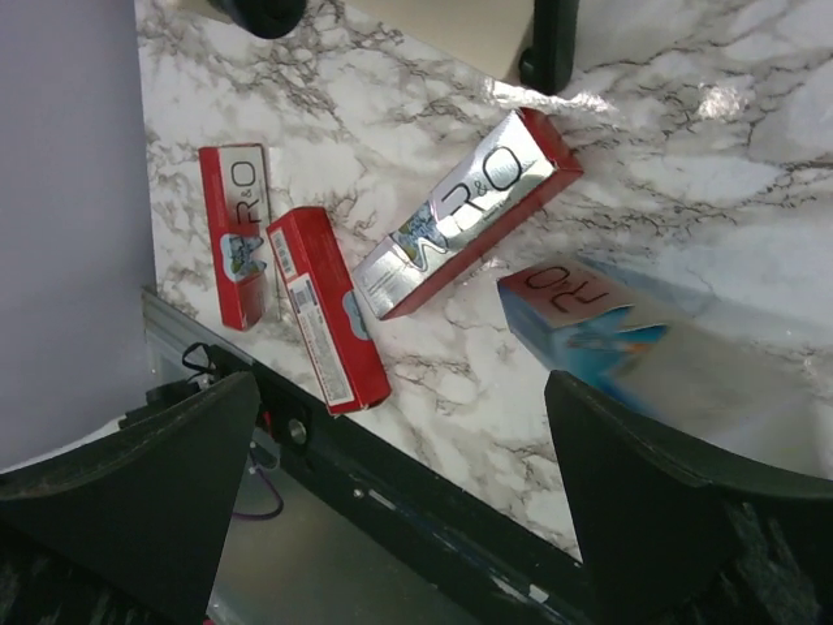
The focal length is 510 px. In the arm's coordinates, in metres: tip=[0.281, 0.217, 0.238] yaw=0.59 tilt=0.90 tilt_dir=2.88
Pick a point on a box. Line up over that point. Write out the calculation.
Box: at (522, 163)
Where the gripper would land: (637, 277)
Gap right in the picture ≈ -0.058 m
Gap up in the picture ≈ 0.069 m
Picture right, in the arm's axes = (cos(yaw), sin(yaw)) = (cos(0.59), sin(0.59)) = (0.831, 0.556)
Picture up, in the arm's axes = (-sin(yaw), cos(yaw)) = (-0.556, 0.831)
Move = gap right * picture right + gap up * picture up = -0.058 * (0.831, 0.556) + 0.069 * (-0.556, 0.831) = (-0.087, 0.025) m
New position = tip + move = (0.281, 0.217) + (-0.087, 0.025) = (0.194, 0.242) m
Distance to move = sqrt((-0.087)^2 + 0.025^2) = 0.091 m
Lined up already (within 0.02 m)? 0.091 >= 0.02, so no
